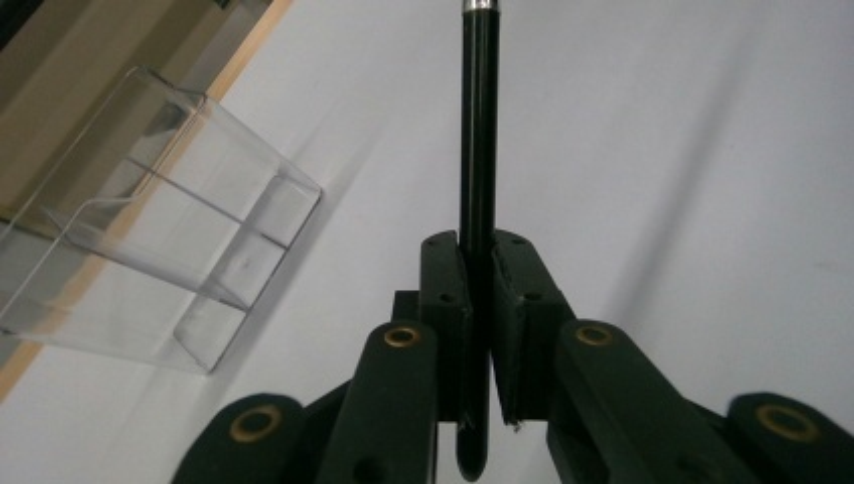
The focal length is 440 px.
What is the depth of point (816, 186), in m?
0.146
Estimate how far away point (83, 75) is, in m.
1.123
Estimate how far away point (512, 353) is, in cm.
7.6
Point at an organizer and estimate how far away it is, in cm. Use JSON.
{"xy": [152, 230], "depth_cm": 19.8}
